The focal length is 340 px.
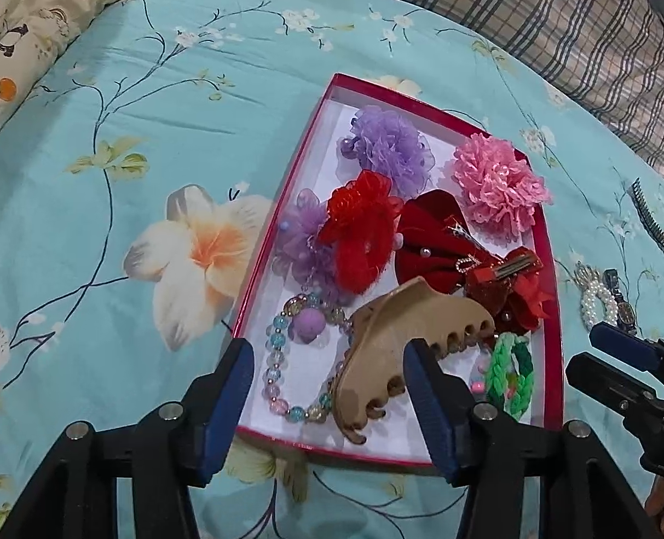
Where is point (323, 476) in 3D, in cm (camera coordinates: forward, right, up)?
(15.2, -0.4, -10.8)

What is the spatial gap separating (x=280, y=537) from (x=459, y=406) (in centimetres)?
11.2

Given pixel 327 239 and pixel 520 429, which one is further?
pixel 327 239

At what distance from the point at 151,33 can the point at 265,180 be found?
9.56 inches

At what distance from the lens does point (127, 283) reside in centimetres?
16.8

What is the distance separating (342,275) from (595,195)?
1.338ft

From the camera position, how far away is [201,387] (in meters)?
0.09

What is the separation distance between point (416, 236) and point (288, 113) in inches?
5.87

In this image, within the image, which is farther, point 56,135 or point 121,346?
point 56,135

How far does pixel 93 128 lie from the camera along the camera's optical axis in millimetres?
207

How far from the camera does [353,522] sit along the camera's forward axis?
13.4cm

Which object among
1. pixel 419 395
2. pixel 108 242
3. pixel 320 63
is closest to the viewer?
pixel 419 395

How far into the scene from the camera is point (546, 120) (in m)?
0.37

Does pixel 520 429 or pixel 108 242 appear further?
pixel 108 242

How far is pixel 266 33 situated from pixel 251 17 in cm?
3.8

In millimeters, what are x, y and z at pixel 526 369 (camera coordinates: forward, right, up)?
(191, 129, -68)

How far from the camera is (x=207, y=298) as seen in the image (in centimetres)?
17.7

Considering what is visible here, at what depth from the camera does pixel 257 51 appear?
0.28 m

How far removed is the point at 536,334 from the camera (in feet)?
0.73

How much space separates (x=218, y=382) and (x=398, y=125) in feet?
0.74

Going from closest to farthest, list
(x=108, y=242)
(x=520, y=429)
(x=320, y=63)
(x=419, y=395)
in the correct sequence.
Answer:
1. (x=520, y=429)
2. (x=419, y=395)
3. (x=108, y=242)
4. (x=320, y=63)

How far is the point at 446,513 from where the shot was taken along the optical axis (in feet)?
0.48

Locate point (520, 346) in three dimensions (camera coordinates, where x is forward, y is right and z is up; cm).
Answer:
(20.1, 12.9, -5.3)
